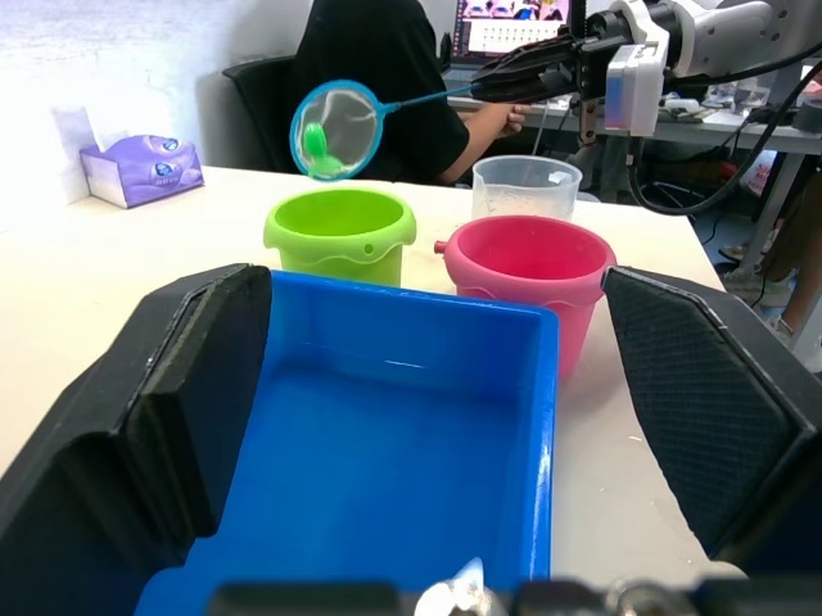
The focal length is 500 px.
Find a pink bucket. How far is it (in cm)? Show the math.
Location: (523, 259)
Edge pixels: (473, 220), (591, 315)
Size in the image = √((591 - 473)² + (315 - 220)²) = 151 px
Actual size ≈ 10.3 cm
Depth = focal length · actual size / size in the image = 500 · 10.3 / 151 = 34.1 cm
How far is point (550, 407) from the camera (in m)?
0.223
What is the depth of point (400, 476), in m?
0.263
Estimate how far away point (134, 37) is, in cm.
71.8
